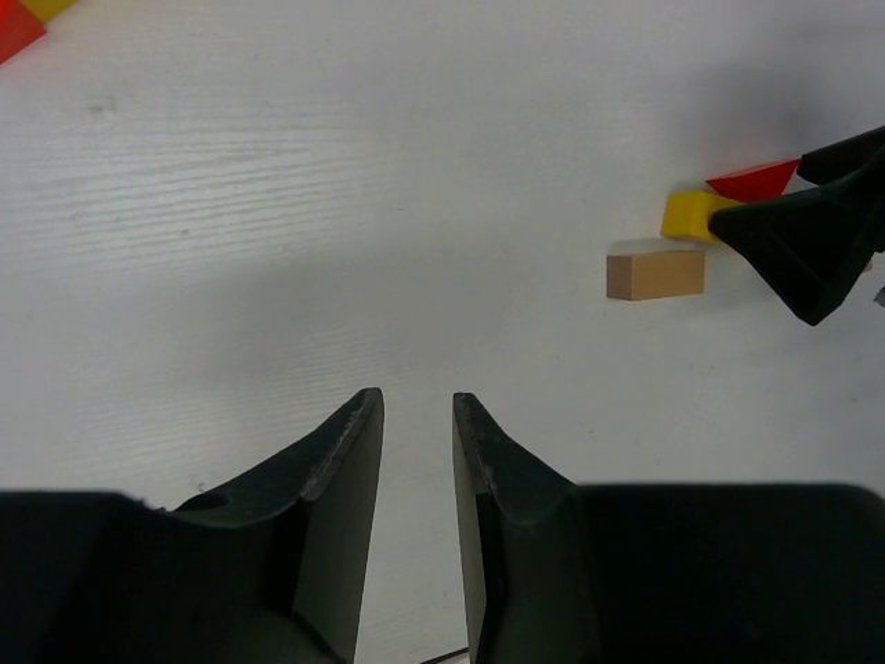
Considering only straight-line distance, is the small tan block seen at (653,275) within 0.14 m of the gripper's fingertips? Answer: no
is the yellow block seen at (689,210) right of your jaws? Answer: yes
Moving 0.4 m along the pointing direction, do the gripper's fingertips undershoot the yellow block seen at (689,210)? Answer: no
